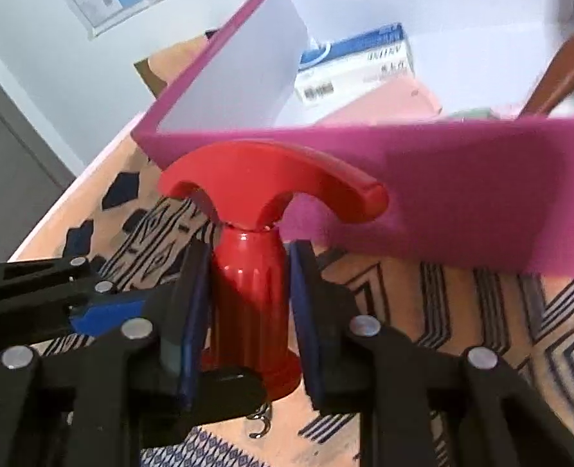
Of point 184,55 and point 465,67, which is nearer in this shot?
point 465,67

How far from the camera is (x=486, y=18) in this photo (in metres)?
0.29

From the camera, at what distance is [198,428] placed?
0.21m

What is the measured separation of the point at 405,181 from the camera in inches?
6.35

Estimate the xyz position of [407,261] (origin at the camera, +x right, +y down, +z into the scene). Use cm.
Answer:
(6.9, 1.8, 22.3)

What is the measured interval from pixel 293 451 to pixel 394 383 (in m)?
0.14

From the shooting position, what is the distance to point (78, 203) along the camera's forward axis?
1.557ft

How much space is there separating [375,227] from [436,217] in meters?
0.04

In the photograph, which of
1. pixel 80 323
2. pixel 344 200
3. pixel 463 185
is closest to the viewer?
pixel 344 200

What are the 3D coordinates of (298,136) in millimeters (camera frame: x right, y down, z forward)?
(5, -41, 166)

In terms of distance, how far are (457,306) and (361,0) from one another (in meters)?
0.29

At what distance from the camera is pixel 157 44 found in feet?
1.96

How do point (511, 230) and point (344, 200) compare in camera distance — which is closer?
point (344, 200)

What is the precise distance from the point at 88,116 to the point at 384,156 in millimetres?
1081

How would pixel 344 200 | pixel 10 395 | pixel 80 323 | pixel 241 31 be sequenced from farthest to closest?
pixel 241 31 > pixel 80 323 > pixel 344 200 > pixel 10 395

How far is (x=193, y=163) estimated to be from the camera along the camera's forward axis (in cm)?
12.3

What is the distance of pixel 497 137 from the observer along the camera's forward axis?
119 mm

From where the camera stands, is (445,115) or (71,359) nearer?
(71,359)

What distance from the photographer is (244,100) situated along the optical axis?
0.34 m

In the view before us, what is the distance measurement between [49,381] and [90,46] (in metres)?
0.85

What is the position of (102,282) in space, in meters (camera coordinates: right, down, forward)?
(-0.069, 0.021, 0.139)

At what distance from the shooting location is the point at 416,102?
274 millimetres

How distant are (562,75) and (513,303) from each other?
4.97 inches
